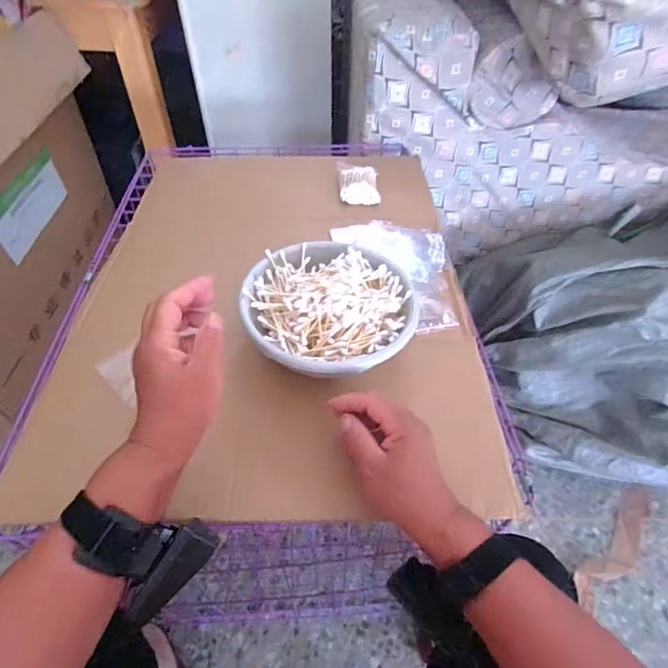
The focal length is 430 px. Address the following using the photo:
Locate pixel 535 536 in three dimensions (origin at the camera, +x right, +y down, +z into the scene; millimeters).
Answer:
(448, 451, 961)

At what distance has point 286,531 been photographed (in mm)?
919

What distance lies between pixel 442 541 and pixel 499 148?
2.586 ft

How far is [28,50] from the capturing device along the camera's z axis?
888 mm

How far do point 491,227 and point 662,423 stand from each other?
527 mm

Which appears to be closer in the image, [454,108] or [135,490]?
[135,490]

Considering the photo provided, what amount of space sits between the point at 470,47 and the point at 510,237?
42.7cm

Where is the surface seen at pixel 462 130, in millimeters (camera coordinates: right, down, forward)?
(246, -390, 826)

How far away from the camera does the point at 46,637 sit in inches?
10.04

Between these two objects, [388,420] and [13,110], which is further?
[13,110]

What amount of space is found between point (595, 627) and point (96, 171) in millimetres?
1441

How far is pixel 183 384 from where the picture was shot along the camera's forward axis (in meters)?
0.32

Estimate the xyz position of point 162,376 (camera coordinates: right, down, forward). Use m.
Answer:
(-0.127, 0.032, 0.321)

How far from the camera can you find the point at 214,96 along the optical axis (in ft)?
3.37

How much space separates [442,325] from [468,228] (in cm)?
54.0

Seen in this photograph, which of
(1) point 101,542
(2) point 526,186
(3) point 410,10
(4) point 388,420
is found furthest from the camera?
(2) point 526,186

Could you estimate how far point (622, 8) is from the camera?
0.57 meters

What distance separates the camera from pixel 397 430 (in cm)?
35.7

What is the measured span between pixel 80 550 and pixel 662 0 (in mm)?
873

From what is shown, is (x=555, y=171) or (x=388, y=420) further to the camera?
(x=555, y=171)

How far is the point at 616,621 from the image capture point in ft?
2.83

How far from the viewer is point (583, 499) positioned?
1.00 m

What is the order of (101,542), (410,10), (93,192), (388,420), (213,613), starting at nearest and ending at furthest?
1. (101,542)
2. (388,420)
3. (410,10)
4. (213,613)
5. (93,192)
